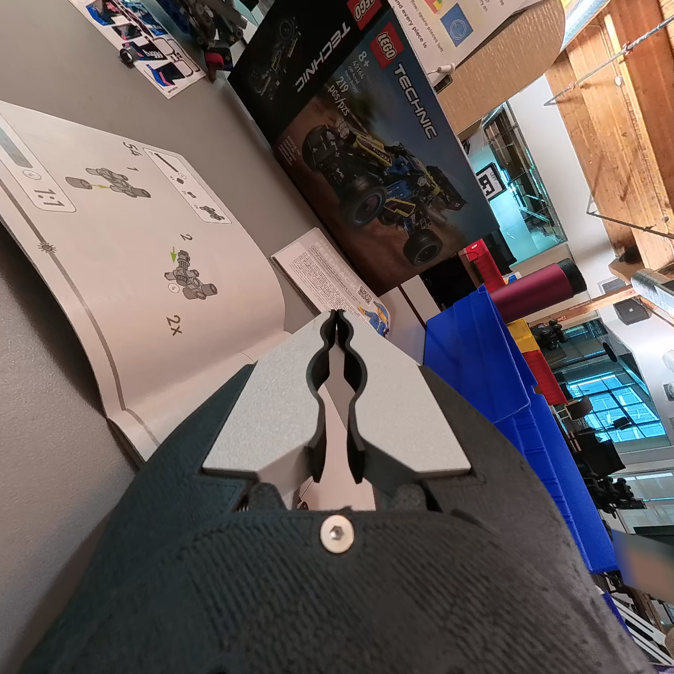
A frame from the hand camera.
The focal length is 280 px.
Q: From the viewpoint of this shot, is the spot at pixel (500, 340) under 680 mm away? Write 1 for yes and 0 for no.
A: 1
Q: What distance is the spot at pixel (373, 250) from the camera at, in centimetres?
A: Approximately 30.6 cm
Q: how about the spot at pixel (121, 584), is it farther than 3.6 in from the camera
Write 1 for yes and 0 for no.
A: 0
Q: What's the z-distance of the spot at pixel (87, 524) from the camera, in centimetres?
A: Approximately 8.3 cm
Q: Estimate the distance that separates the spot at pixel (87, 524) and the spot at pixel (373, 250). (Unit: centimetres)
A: Approximately 29.1 cm
